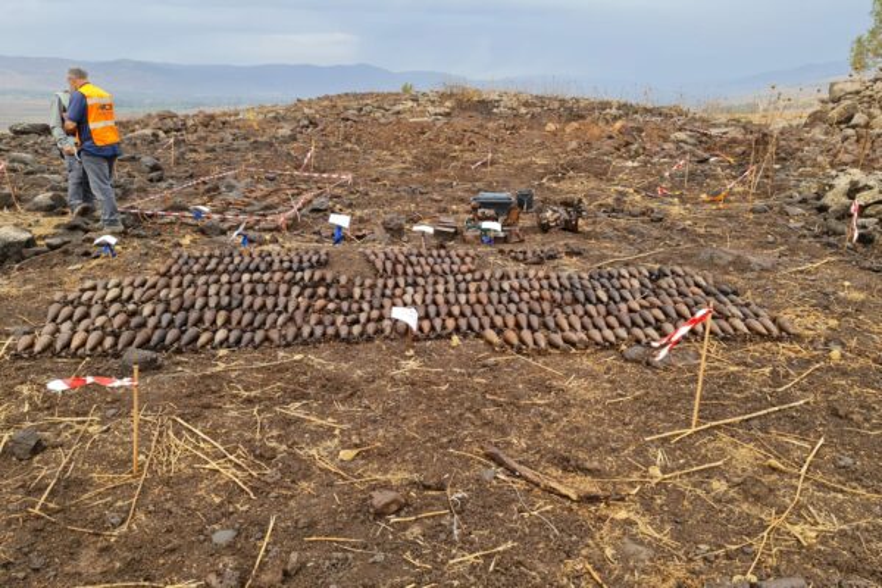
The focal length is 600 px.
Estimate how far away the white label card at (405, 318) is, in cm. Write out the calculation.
Edges: (391, 309), (418, 326)
True span ~ 28.5 cm
Apparent span = sqrt((418 - 391)**2 + (326 - 309)**2) = 32 px
Depth = focal length * true span / apparent span = 600 * 28.5 / 32 = 534.4 cm
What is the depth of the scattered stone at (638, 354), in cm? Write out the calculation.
Edges: (621, 351), (651, 355)
True span ~ 25.4 cm
Apparent span = sqrt((651 - 621)**2 + (355 - 351)**2) = 30 px
Depth = focal length * true span / apparent span = 600 * 25.4 / 30 = 508.0 cm
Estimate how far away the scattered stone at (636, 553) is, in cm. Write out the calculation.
Edges: (619, 546), (652, 560)
True span ~ 19.0 cm
Apparent span = sqrt((652 - 619)**2 + (560 - 546)**2) = 36 px
Depth = focal length * true span / apparent span = 600 * 19.0 / 36 = 316.7 cm
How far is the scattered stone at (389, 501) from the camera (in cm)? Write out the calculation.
Edges: (369, 502), (406, 502)
True span ~ 20.9 cm
Apparent span = 406 - 369 = 37 px
Depth = focal length * true span / apparent span = 600 * 20.9 / 37 = 338.9 cm
